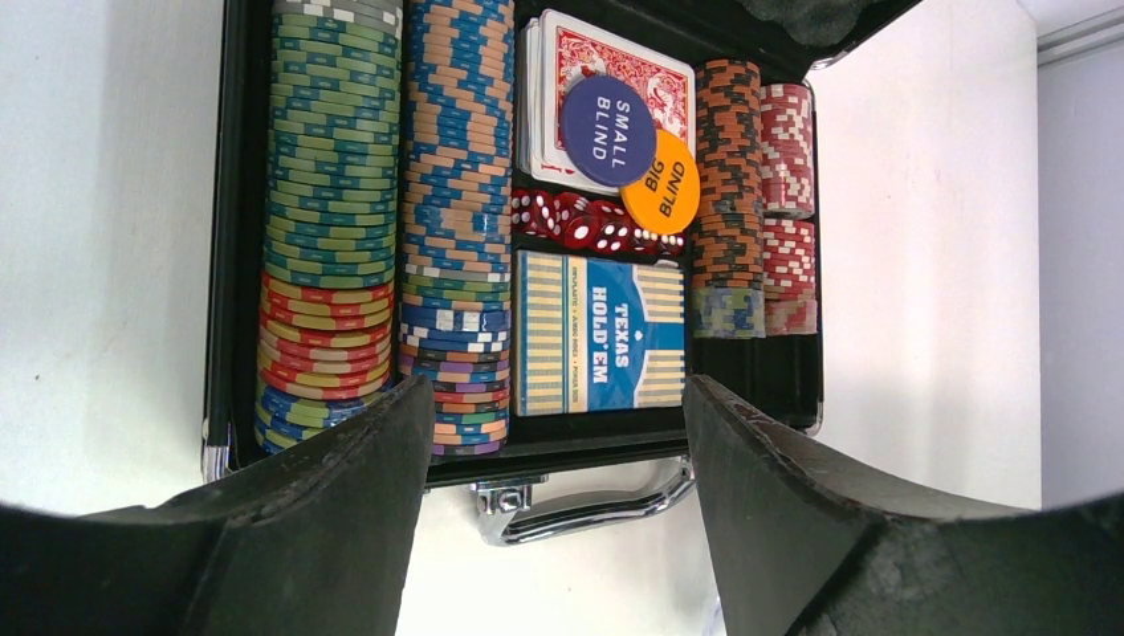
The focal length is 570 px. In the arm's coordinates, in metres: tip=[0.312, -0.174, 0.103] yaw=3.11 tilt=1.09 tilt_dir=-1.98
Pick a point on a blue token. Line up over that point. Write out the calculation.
Blue token: pixel (606, 118)
Where the gripper would land: (472, 384)
Error right in the picture ≈ 0.064 m
Error up in the picture ≈ 0.112 m
Picture right, in the arm's axes = (cos(yaw), sin(yaw)) = (cos(3.11), sin(3.11)) = (-1.000, 0.032)
Picture up, in the arm's axes = (-sin(yaw), cos(yaw)) = (-0.032, -1.000)
Move = error right × picture right + error up × picture up = 0.064 × (-1.000, 0.032) + 0.112 × (-0.032, -1.000) = (-0.068, -0.110) m
Goal = tip + move = (0.312, -0.174) + (-0.068, -0.110) = (0.244, -0.284) m
Length of the move = √((-0.068)² + (-0.110)²) = 0.129 m
Lined up before moving (within 0.02 m)? 0.129 ≥ 0.02, so no
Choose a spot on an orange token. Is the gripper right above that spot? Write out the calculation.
Orange token: pixel (662, 198)
Where the gripper would land: (472, 384)
Error right in the picture ≈ 0.099 m
Error up in the picture ≈ 0.084 m
Picture right, in the arm's axes = (cos(yaw), sin(yaw)) = (cos(3.11), sin(3.11)) = (-1.000, 0.032)
Picture up, in the arm's axes = (-sin(yaw), cos(yaw)) = (-0.032, -1.000)
Move = error right × picture right + error up × picture up = 0.099 × (-1.000, 0.032) + 0.084 × (-0.032, -1.000) = (-0.102, -0.081) m
Goal = tip + move = (0.312, -0.174) + (-0.102, -0.081) = (0.210, -0.255) m
Length of the move = √((-0.102)² + (-0.081)²) = 0.130 m
Lined up (within 0.02 m)? 0.130 ≥ 0.02, so no
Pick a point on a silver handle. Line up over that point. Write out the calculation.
Silver handle: pixel (587, 510)
Where the gripper would land: (472, 384)
Error right in the picture ≈ 0.080 m
Error up in the picture ≈ -0.061 m
Picture right, in the arm's axes = (cos(yaw), sin(yaw)) = (cos(3.11), sin(3.11)) = (-1.000, 0.032)
Picture up, in the arm's axes = (-sin(yaw), cos(yaw)) = (-0.032, -1.000)
Move = error right × picture right + error up × picture up = 0.080 × (-1.000, 0.032) + (-0.061) × (-0.032, -1.000) = (-0.078, 0.064) m
Goal = tip + move = (0.312, -0.174) + (-0.078, 0.064) = (0.234, -0.110) m
Length of the move = √((-0.078)² + 0.064²) = 0.101 m
Lined up before moving (within 0.02 m)? 0.101 ≥ 0.02, so no
